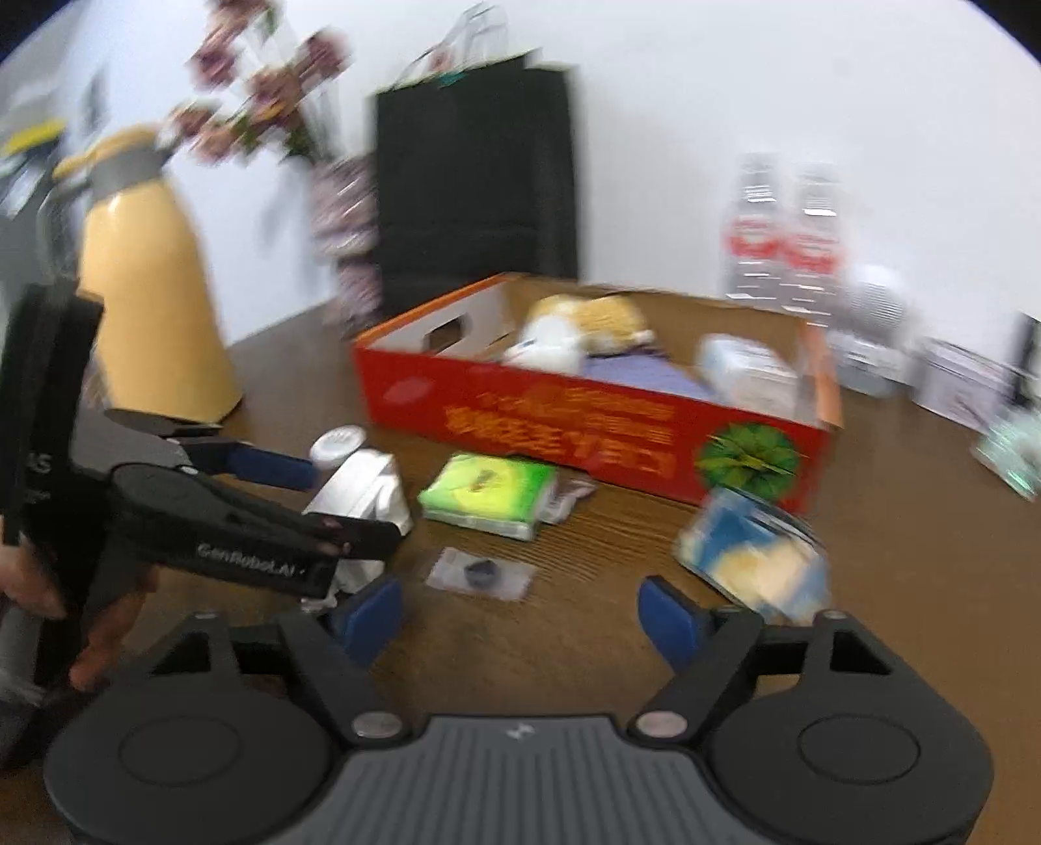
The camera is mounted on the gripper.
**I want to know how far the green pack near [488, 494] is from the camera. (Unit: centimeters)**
26.0 cm.

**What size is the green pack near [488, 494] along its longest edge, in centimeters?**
6.7 cm.

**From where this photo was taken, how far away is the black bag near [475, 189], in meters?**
0.462 m.

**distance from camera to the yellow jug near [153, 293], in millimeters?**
309 mm.

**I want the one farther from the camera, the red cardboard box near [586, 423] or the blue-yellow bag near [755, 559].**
The red cardboard box.

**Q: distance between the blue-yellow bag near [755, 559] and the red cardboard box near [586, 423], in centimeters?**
12.2 cm.

